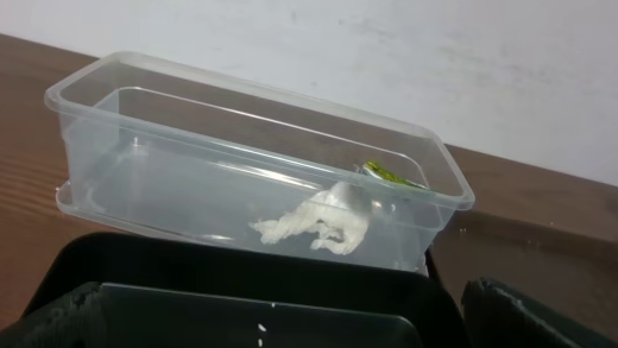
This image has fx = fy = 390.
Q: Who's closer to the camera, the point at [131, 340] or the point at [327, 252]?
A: The point at [131, 340].
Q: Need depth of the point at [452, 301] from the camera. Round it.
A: Around 29 centimeters.
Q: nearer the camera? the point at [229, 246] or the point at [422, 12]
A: The point at [229, 246].
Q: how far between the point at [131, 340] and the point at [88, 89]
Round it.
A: Around 20 centimeters.
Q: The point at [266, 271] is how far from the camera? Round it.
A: Around 28 centimeters.
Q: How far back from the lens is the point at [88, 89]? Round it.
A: Around 30 centimeters.
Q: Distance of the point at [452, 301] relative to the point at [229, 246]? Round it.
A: Around 17 centimeters.
